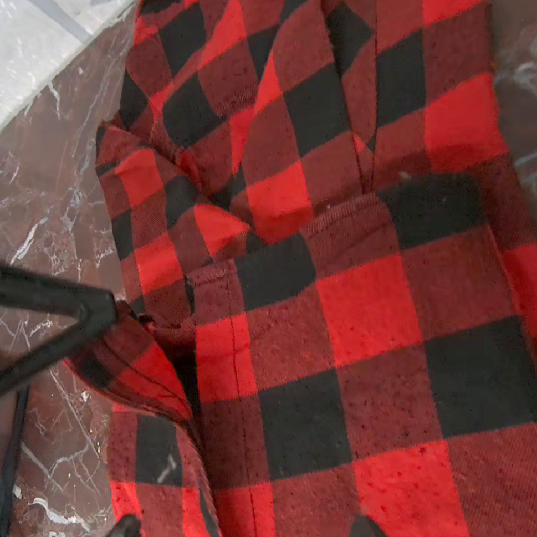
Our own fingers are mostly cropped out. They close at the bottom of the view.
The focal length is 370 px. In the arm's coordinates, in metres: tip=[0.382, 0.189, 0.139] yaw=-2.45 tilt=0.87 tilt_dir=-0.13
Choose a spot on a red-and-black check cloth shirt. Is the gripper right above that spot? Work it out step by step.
Red-and-black check cloth shirt: at (337, 372)
Spot straight below the gripper: (368, 460)
Offset right in the image ≈ -0.013 m
Offset up in the image ≈ 0.036 m
Image right, in the arm's axes = (cos(yaw), sin(yaw)) = (cos(-2.45), sin(-2.45)) = (-0.770, -0.638)
Image up, in the arm's axes = (-sin(yaw), cos(yaw)) = (0.638, -0.770)
Move = offset right × image right + offset up × image up = -0.013 × (-0.770, -0.638) + 0.036 × (0.638, -0.770) = (0.033, -0.019) m
Target = tip + move = (0.382, 0.189) + (0.033, -0.019) = (0.415, 0.170) m
Length of the move = √(0.033² + (-0.019)²) = 0.038 m
Lined up (within 0.02 m)? 0.038 ≥ 0.02, so no
